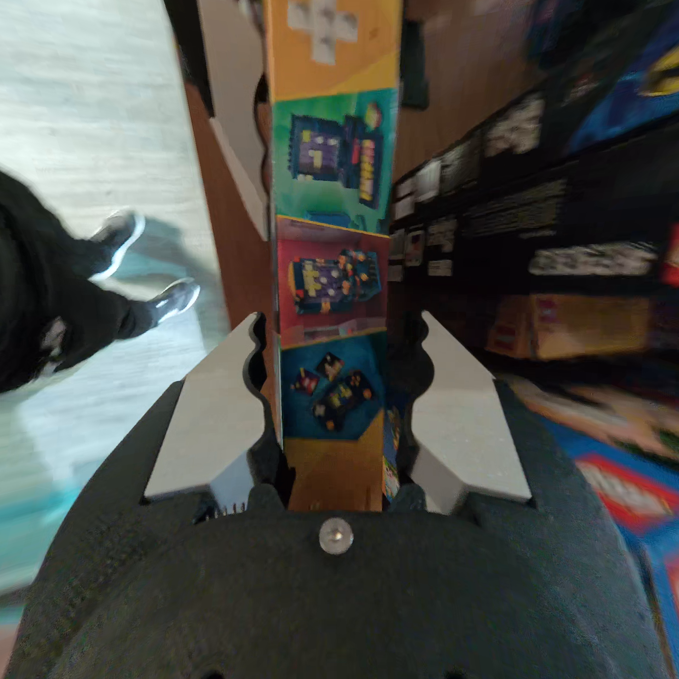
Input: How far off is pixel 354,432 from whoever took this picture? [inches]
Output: 4.9
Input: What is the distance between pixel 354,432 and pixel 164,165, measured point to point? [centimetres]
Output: 154.0
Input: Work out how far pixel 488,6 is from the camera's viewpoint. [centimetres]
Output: 29.5
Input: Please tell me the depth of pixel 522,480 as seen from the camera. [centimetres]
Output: 6.3
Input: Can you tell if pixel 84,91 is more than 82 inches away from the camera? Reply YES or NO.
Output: NO
